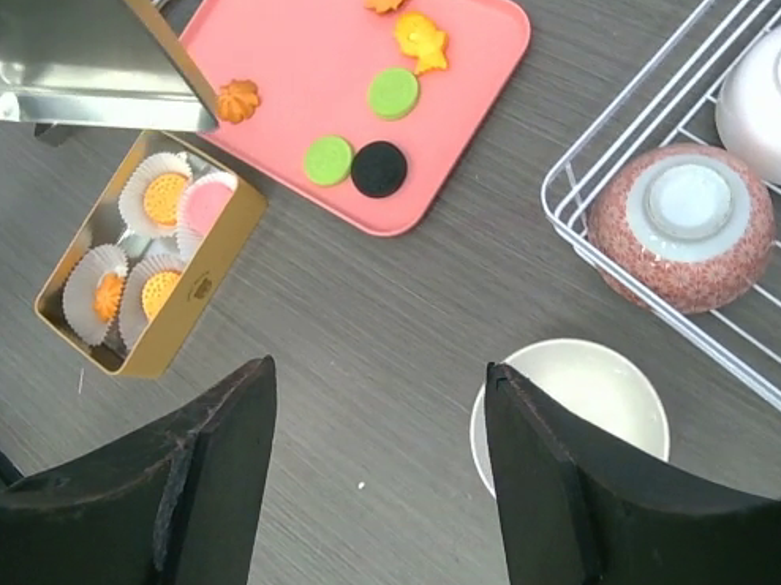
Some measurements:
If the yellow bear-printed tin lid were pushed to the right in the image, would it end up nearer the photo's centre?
yes
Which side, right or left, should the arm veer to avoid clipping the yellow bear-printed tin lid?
right
